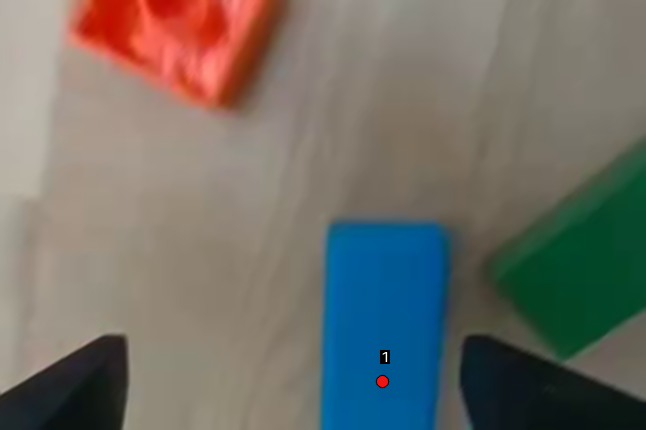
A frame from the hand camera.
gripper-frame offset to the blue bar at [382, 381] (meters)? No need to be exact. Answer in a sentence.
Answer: For the jaws to reach the blue bar at [382, 381], they need to travel 0.02 m to the right, 0.01 m down and 0.01 m forward.
